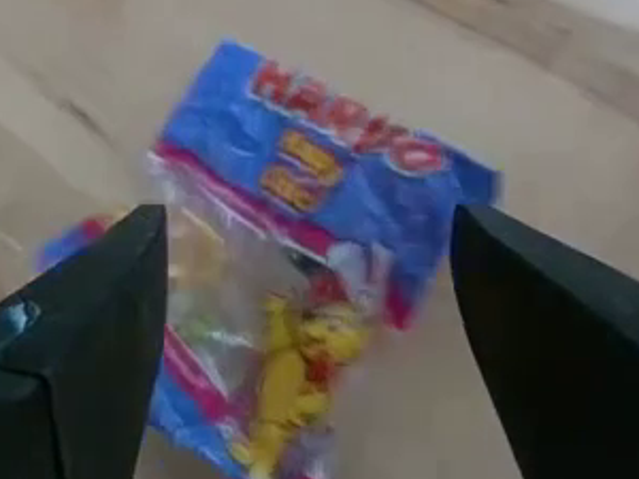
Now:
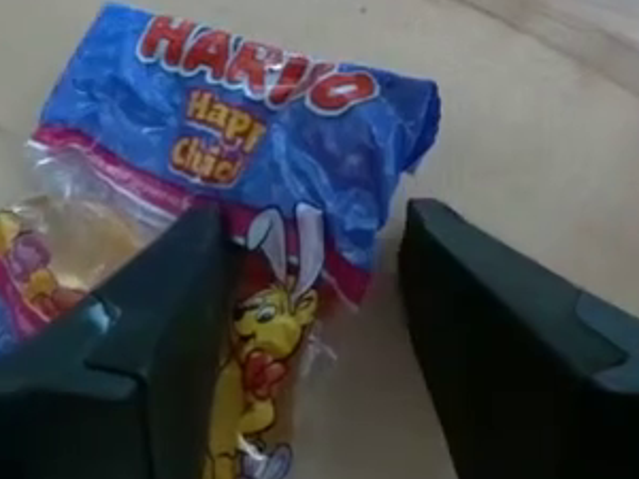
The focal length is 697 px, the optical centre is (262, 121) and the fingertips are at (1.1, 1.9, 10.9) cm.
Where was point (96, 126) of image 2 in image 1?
[205, 148]
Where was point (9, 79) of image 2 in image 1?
[119, 99]
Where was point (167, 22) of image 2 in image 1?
[273, 67]
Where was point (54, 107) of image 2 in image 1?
[172, 129]
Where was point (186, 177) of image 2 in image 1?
[270, 197]
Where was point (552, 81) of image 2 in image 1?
[569, 111]
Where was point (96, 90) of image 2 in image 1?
[209, 118]
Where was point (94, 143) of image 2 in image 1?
[201, 163]
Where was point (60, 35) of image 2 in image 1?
[162, 63]
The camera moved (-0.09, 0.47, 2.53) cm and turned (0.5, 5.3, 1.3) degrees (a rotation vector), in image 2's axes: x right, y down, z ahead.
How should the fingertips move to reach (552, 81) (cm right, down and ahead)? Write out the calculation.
Match in image 1: (569, 111)
Lens distortion: small
Corrected for the turn = (569, 111) rotated by (-0.5, -5.3, -1.3) degrees = (495, 111)
Parallax in x = 495 - 552 = -57 px
Pixels from centre = 495 - 262 = 233 px
Depth = (focal length * move right - pixels from centre * move ahead) / parallax = (697 * (-0.09) - 233 * 2.53) / (-57) = (-62.73 - 589.49) / (-57) = -652.22 / (-57) = 11.4 cm
Right of the camera = (x - centre x) * depth / focal length = (552 - 262) * 11.4 / 697 = 4.7 cm
Down from the camera = (y - centre y) * depth / focal length = (81 - 121) * 11.4 / 697 = -0.7 cm
Offset = (right, down, depth) - fingertips = (4.7, -0.7, 11.4) - (1.1, 1.9, 10.9) = (3.6, -2.6, 0.5) cm
Between the fingers? no
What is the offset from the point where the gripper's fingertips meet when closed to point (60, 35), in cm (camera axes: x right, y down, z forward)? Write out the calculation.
Match in image 1: (162, 63)
Lens distortion: small
Corrected for the turn = (162, 63) rotated by (-0.5, -5.3, -1.3) degrees = (94, 71)
Parallax in y = 71 - 35 = 36 px
Pixels from centre = 71 - 121 = -50 px
Depth = (focal length * move down - pixels from centre * move ahead) / parallax = (697 * 0.47 - (-50) * 2.53) / 36 = (327.59 - (-126.5)) / 36 = 454.09 / 36 = 12.6 cm
Right of the camera = (x - centre x) * depth / focal length = (60 - 262) * 12.6 / 697 = -3.7 cm
Down from the camera = (y - centre y) * depth / focal length = (35 - 121) * 12.6 / 697 = -1.6 cm
Offset = (right, down, depth) - fingertips = (-3.7, -1.6, 12.6) - (1.1, 1.9, 10.9) = (-4.8, -3.5, 1.7) cm
Between the fingers? no
